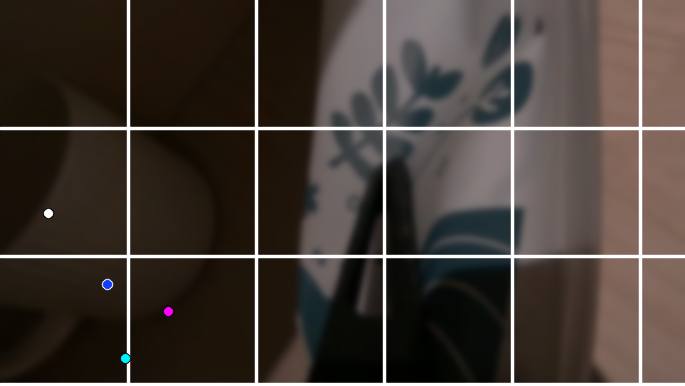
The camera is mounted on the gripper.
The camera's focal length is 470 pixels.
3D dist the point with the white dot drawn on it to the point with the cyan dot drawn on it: 11.0 cm
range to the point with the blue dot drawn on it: 20.0 cm
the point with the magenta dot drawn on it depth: 24.3 cm
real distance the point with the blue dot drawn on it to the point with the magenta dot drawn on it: 4.9 cm
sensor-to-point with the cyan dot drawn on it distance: 24.1 cm
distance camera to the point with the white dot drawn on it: 16.3 cm
